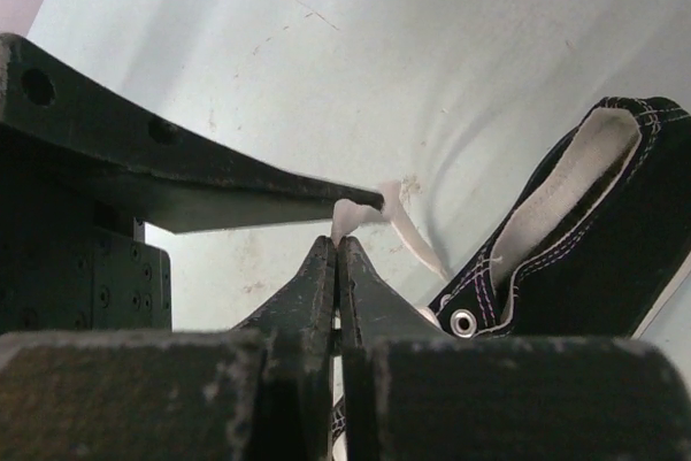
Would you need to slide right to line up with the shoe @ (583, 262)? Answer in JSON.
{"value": true}
